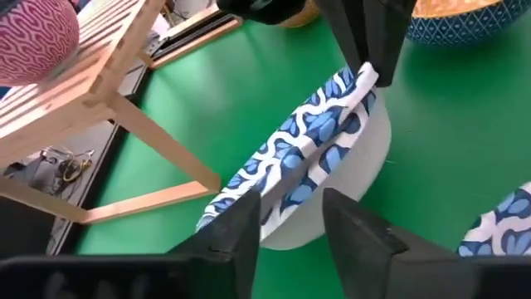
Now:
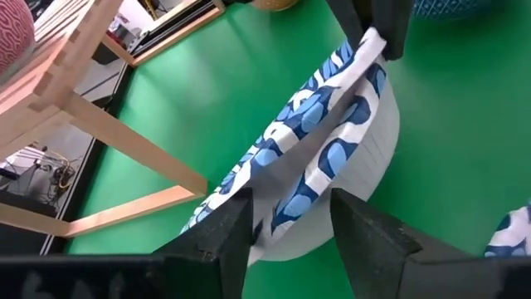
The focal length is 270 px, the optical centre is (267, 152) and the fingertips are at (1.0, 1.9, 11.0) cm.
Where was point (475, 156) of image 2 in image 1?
[458, 166]
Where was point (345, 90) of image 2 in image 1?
[350, 110]
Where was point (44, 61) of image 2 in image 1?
[93, 64]
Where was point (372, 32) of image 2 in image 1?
[368, 65]
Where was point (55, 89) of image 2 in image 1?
[104, 89]
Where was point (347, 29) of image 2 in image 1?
[348, 58]
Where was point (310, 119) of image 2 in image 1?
[325, 131]
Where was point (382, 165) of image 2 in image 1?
[372, 169]
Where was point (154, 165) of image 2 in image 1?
[175, 161]
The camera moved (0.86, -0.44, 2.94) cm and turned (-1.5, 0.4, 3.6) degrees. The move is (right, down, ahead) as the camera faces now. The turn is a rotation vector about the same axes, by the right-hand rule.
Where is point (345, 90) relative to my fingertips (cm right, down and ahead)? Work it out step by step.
In image 1: (350, 110)
Lens distortion: small
Without the rotation = (350, 110) rotated by (1.5, -0.4, -3.6) degrees = (345, 98)
Disparity in y = 98 - 90 = 8 px, too small to triangulate
Depth by eye ≈ 9.1 cm
Right of the camera = (x - centre x) × depth / focal length = (345 - 267) × 9.1 / 270 = 2.6 cm
Down from the camera = (y - centre y) × depth / focal length = (90 - 152) × 9.1 / 270 = -2.1 cm
Offset = (right, down, depth) - fingertips = (2.6, -2.1, 9.1) - (1.0, 1.9, 11.0) = (1.6, -4.0, -1.9) cm
If I closed now, would that point be between the fingertips? no
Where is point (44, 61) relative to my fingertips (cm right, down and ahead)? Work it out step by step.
In image 1: (93, 64)
Lens distortion: small
Without the rotation = (93, 64) rotated by (1.5, -0.4, -3.6) degrees = (83, 67)
Disparity in x = 83 - 44 = 39 px
Pixels from centre = 83 - 267 = -184 px
Depth = (focal length × move right - pixels from centre × move ahead) / disparity = (270 × 0.86 - (-184) × 2.94) / 39 = (232.2 - (-540.96)) / 39 = 773.16 / 39 = 19.8 cm
Right of the camera ≈ -16.6 cm
Down from the camera ≈ -6.8 cm
Offset = (right, down, depth) - fingertips = (-16.6, -6.8, 19.8) - (1.0, 1.9, 11.0) = (-17.6, -8.7, 8.8) cm
If I closed now, would that point be between the fingertips? no
